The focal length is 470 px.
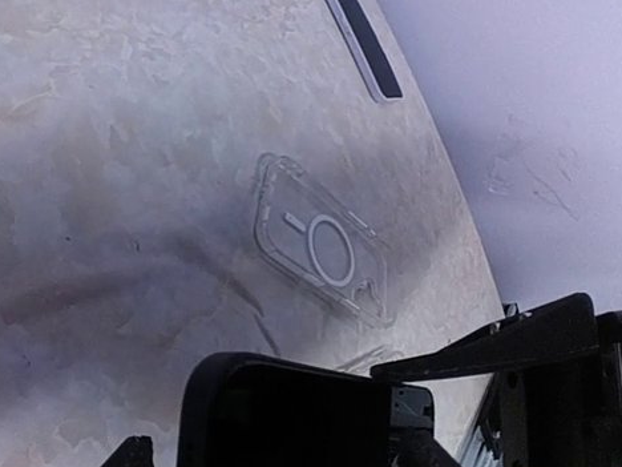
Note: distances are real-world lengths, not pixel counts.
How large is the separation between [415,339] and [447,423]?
0.099m

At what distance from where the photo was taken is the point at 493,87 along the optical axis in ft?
2.227

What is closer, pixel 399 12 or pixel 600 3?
pixel 600 3

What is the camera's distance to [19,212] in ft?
0.560

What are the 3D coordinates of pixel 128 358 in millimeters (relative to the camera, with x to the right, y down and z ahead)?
(-81, 56, 193)

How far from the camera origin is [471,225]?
659 millimetres

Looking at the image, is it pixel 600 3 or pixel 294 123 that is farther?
pixel 600 3

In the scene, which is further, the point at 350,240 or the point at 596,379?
the point at 350,240

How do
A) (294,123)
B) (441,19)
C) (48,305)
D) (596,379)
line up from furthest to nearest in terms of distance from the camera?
(441,19) > (294,123) > (48,305) > (596,379)

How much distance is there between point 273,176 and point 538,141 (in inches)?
20.74

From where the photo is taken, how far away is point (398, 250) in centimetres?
43.5

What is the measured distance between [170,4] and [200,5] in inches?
1.24

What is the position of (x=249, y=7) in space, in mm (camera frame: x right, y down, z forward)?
(-49, -189, 360)

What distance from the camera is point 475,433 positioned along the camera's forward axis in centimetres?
47.2

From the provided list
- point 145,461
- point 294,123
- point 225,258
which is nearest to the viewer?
point 145,461

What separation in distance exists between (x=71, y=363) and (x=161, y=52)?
0.628 ft

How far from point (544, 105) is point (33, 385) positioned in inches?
28.48

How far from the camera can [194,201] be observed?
254 mm

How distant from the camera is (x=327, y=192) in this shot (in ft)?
1.205

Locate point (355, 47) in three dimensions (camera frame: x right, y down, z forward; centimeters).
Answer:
(5.2, -20.6, 49.5)

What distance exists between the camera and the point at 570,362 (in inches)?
6.28

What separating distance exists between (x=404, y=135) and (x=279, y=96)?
0.772ft

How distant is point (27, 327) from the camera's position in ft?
0.526
